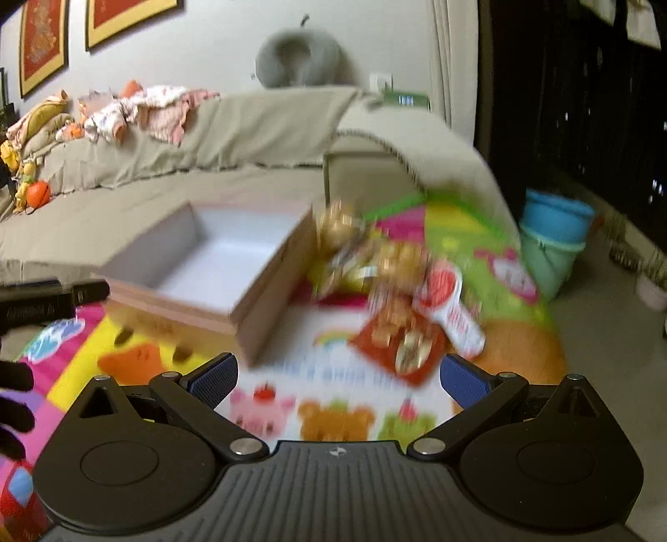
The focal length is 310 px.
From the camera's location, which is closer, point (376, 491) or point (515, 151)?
point (376, 491)

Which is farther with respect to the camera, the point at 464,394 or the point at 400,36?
the point at 400,36

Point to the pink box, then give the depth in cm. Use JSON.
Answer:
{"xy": [217, 267], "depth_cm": 38.4}

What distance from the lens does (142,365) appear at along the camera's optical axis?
0.257 meters

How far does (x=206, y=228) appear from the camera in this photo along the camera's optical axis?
1.378 ft

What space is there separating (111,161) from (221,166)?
0.623 metres

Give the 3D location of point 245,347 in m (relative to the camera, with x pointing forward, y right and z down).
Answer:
(0.246, -0.077, 0.054)

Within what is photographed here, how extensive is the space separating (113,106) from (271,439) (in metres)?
1.475

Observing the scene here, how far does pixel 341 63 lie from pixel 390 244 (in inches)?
41.65

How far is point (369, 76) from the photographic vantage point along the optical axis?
1.034 m

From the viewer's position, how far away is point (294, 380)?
253 millimetres

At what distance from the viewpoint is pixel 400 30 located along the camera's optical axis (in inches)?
35.22

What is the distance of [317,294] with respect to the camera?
32.5 cm

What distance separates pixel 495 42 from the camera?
0.523m

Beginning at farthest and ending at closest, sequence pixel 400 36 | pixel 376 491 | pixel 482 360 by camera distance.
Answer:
pixel 400 36
pixel 482 360
pixel 376 491

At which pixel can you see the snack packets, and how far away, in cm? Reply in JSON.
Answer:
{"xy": [392, 300], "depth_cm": 30.8}

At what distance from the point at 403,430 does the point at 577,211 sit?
108.7 cm

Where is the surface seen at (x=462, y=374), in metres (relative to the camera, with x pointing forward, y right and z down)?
(0.111, 0.048, 0.036)

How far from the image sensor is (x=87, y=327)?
28.6 centimetres
